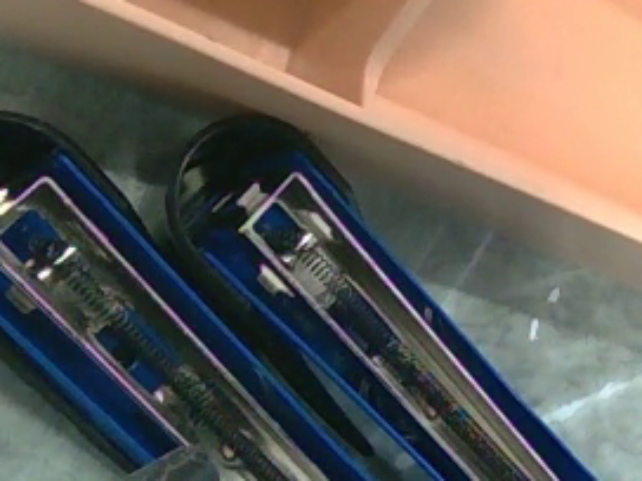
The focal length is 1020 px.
How far is the point at x=402, y=53 from where the picture was taken?
1: 0.170 m 2: 0.366 m
1

How much distance lies between the point at x=359, y=442 and the point at x=610, y=104, point to point?
1: 0.041 m 2: 0.079 m 3: 0.151 m
2

Could you estimate how far the point at x=610, y=104 is from the camera?
1: 0.188 m 2: 0.386 m 3: 0.270 m
1

Which is closer to the camera if you compare the point at x=581, y=107 and the point at x=31, y=189?
1: the point at x=581, y=107 2: the point at x=31, y=189
2

How far from the camera would you say the point at x=359, y=442 is?
1: 0.377 m 2: 0.189 m
2

Using depth, how far is the point at x=581, y=107 from the point at x=22, y=380?
1: 0.225 m 2: 0.107 m 3: 0.472 m 4: 0.991 m
2

dist the point at x=105, y=262 to the point at x=402, y=53?
1: 0.058 m 2: 0.123 m 3: 0.084 m 4: 0.180 m
1

Estimate how far from the lens the point at x=105, y=262 is.
1: 0.163 m 2: 0.341 m
1

